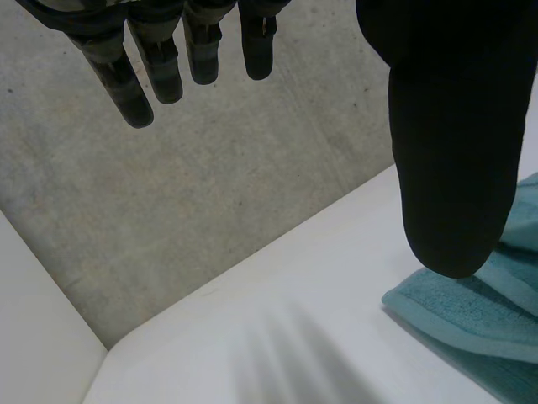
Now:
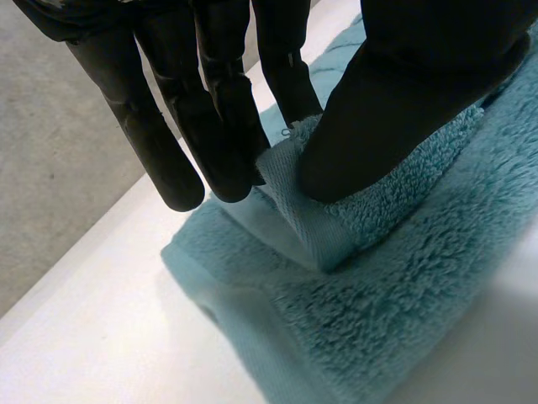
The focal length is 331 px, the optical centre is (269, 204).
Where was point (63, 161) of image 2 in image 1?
[252, 193]
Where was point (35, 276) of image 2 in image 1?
[203, 280]
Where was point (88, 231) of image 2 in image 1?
[252, 255]
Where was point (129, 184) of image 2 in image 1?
[293, 224]
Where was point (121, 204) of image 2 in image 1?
[286, 240]
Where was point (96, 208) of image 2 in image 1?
[263, 237]
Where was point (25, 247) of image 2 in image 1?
[205, 254]
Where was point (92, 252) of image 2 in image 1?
[261, 274]
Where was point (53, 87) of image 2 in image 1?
[263, 136]
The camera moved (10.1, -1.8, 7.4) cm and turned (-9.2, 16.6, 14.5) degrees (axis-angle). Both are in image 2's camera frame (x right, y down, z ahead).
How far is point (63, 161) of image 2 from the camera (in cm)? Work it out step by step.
Same point in image 1: (252, 193)
Lens distortion: small
With the camera's turn undone = (252, 193) rotated by (9.2, -16.6, -14.5) degrees = (142, 155)
Shift in x = 142 - 63 = 79 px
Pixels from centre = 142 - 269 = -127 px
Depth = (focal length · move right - pixels from centre · move ahead) / shift = (331 · 10.1 - (-127) · 7.4) / 79 = (3343.1 - (-939.8)) / 79 = 4282.9 / 79 = 54.2 cm
